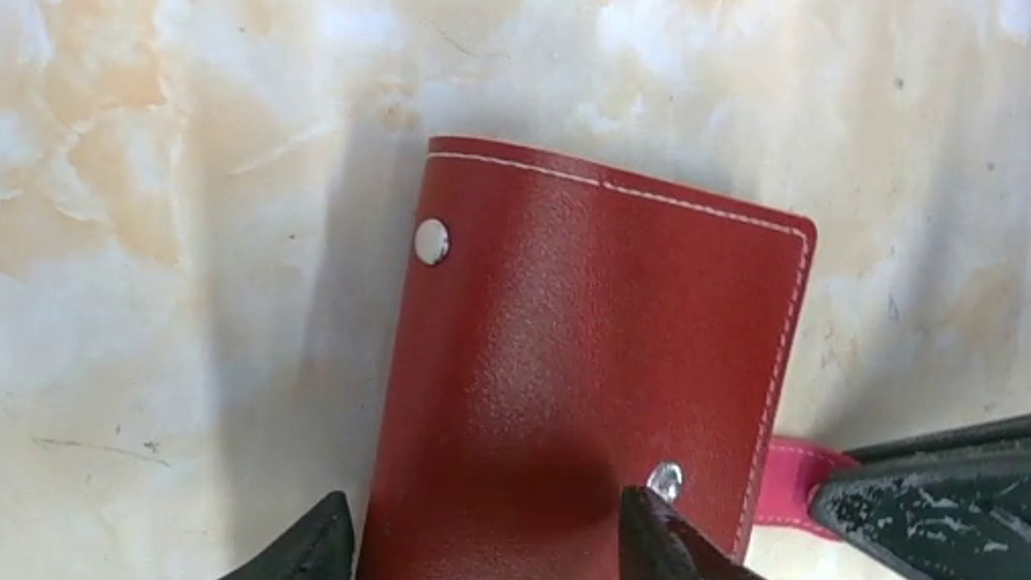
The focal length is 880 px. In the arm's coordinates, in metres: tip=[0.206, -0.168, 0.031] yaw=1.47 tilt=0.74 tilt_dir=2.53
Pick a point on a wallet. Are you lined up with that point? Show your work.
Wallet: pixel (600, 304)
Spot straight below the gripper: (492, 509)
Offset right in the picture ≈ 0.017 m
Offset up in the picture ≈ 0.034 m
Picture right, in the arm's axes = (cos(yaw), sin(yaw)) = (cos(1.47), sin(1.47)) = (0.101, 0.995)
Picture up, in the arm's axes = (-sin(yaw), cos(yaw)) = (-0.995, 0.101)
Move = offset right × picture right + offset up × picture up = 0.017 × (0.101, 0.995) + 0.034 × (-0.995, 0.101) = (-0.032, 0.020) m
New position = tip + move = (0.206, -0.168) + (-0.032, 0.020) = (0.174, -0.148) m
Distance to move = √((-0.032)² + 0.020²) = 0.038 m
Lined up (within 0.02 m)? 0.038 ≥ 0.02, so no
